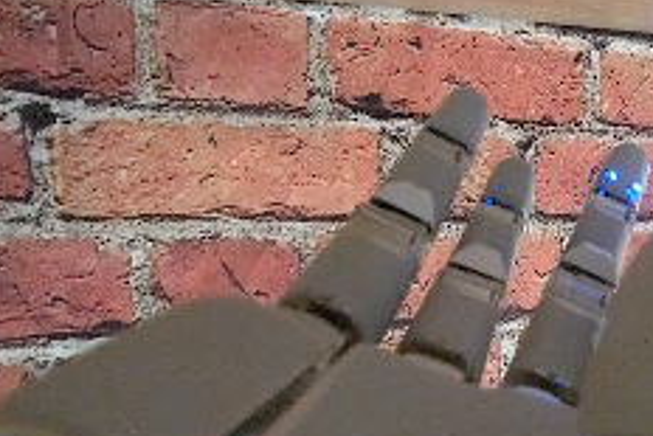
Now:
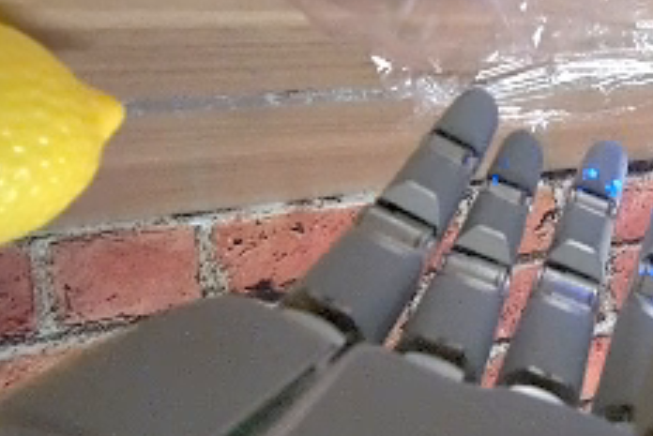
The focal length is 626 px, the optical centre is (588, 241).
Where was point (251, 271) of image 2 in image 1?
[362, 80]
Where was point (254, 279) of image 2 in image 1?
[364, 90]
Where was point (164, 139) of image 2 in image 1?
out of view
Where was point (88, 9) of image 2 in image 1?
out of view
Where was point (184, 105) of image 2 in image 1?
out of view
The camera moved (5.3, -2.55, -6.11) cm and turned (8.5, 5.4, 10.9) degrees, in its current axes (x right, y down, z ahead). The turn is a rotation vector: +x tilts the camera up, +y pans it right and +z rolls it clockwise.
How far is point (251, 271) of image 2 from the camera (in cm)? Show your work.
Match in image 1: (362, 80)
Lens distortion: small, but non-square pixels can throw off triangulation
Depth by eye ~ 48.4 cm
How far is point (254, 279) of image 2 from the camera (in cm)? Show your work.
Match in image 1: (364, 90)
Lens distortion: small, but non-square pixels can throw off triangulation
Depth by eye ~ 48.4 cm
